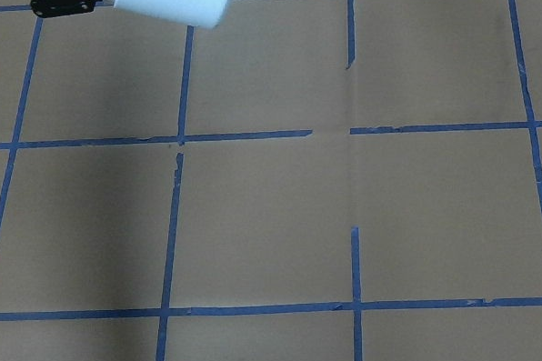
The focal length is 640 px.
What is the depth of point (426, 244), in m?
0.81
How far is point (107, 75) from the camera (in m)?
0.94
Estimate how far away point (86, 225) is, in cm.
84.9
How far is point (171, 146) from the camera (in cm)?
89.5
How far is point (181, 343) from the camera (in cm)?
77.7
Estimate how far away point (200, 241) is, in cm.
83.1
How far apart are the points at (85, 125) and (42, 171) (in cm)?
8.4
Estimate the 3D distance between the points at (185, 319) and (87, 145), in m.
0.29
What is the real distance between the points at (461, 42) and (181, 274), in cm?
51.0
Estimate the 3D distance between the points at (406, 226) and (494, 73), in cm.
26.2
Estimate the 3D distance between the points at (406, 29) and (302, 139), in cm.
23.1
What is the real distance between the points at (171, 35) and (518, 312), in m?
0.63
